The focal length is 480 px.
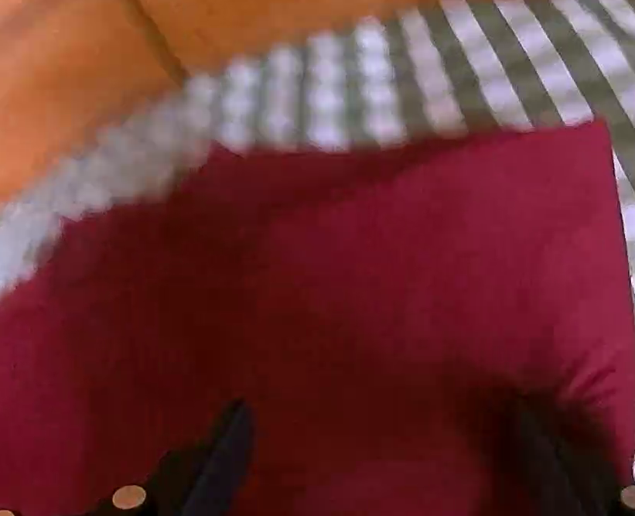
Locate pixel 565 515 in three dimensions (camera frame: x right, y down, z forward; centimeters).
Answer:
(4.4, 4.7, 7.0)

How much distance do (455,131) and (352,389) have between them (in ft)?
0.42

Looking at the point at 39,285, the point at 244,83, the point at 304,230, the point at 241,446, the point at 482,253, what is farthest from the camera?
the point at 244,83

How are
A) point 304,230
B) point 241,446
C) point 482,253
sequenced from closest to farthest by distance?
1. point 241,446
2. point 482,253
3. point 304,230

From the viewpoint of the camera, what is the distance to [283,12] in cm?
29.6

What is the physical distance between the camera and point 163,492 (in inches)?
3.13

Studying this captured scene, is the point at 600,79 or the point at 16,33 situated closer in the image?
the point at 600,79

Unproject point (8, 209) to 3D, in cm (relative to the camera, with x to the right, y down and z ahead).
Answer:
(-28.5, -4.9, 37.1)

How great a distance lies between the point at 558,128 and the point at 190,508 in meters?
0.15

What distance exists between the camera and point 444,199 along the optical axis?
14.4 cm

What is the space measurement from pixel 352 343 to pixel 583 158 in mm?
93

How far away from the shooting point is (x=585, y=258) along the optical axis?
11.8cm

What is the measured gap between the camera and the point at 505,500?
9.8cm

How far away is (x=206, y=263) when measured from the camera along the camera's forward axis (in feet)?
0.57

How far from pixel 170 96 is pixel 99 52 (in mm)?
80

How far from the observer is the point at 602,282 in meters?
0.11

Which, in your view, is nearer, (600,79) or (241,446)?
(241,446)

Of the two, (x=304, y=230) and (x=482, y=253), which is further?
(x=304, y=230)

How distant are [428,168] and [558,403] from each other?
0.09m

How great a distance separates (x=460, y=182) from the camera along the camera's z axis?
0.14 meters

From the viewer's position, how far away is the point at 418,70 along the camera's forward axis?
23.3 centimetres

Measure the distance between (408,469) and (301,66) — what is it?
23.5 centimetres

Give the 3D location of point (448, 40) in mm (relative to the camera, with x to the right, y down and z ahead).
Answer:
(67, -119, 233)
